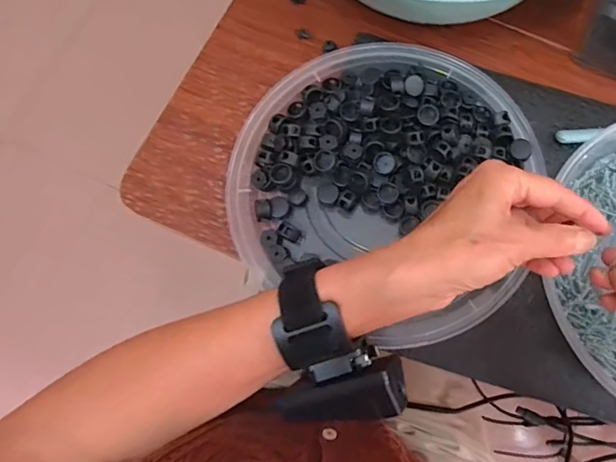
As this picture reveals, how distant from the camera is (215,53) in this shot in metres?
0.438

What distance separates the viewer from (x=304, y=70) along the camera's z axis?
0.397 m

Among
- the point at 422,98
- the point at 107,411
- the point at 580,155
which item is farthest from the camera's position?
the point at 422,98

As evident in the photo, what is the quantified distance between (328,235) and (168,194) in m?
0.128

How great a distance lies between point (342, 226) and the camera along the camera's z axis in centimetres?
37.8

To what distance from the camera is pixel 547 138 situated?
370mm

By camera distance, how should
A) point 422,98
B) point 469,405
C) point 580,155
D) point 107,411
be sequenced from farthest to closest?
point 469,405, point 422,98, point 580,155, point 107,411

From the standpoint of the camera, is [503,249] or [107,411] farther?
[107,411]

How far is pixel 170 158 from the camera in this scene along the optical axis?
413 mm

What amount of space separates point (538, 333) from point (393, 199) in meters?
0.148

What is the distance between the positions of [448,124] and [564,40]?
0.151 meters

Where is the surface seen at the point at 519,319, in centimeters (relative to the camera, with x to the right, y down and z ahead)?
(16.0, 6.7, 34.8)

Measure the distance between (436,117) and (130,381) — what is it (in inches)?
10.34

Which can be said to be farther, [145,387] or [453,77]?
[453,77]

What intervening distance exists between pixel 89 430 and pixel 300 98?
0.261 meters

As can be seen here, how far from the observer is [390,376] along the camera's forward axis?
271mm

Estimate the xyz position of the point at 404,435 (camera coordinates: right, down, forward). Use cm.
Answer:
(8.8, 18.0, 43.2)

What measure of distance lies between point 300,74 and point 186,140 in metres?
0.104

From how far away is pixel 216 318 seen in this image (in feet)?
0.909

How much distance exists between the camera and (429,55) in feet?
1.267

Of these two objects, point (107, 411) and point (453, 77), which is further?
point (453, 77)

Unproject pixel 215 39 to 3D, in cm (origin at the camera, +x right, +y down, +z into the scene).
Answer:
(-7.5, -16.5, 44.0)

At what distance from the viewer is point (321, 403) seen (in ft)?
0.933
